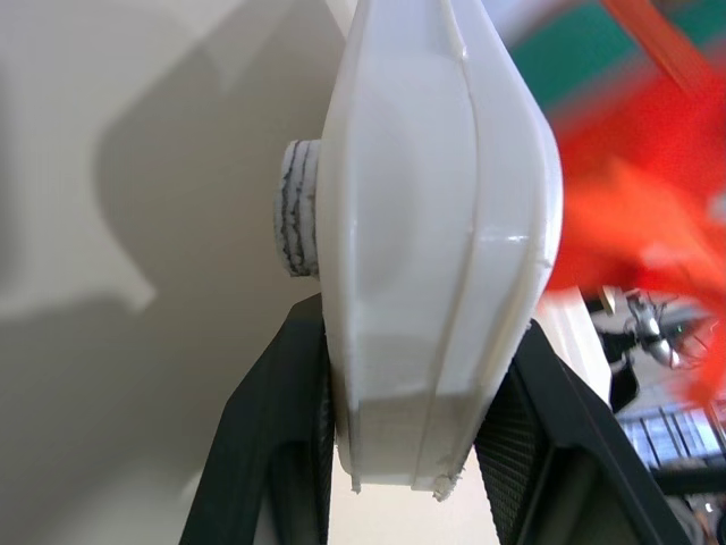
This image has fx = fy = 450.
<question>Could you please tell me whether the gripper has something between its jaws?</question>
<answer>Yes, a glossy white object is between the gripper's jaws.</answer>
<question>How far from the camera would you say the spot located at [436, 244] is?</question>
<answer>Approximately 2.3 inches.</answer>
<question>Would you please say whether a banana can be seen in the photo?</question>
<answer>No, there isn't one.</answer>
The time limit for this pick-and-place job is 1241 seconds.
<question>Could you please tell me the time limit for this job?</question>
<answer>The time limit for this job is 1241 seconds.</answer>
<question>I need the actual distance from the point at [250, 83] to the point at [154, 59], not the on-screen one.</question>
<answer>1.3 inches or so.</answer>
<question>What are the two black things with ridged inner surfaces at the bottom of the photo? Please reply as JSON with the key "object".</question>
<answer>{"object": "gripper fingers"}</answer>
